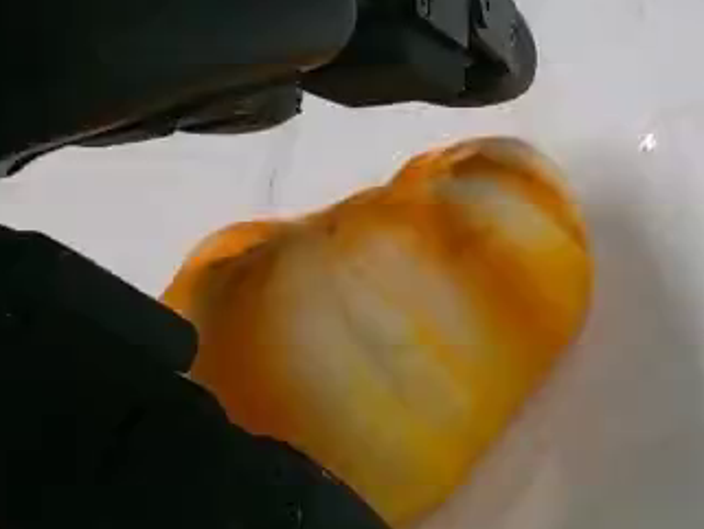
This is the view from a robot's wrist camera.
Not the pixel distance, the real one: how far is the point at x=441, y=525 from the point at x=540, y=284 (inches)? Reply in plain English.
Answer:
Roughly 2.0 inches.
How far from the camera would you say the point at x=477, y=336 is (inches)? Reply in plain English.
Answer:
The point at x=477, y=336 sits about 6.2 inches away.
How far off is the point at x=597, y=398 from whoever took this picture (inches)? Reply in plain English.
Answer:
The depth is 6.8 inches.
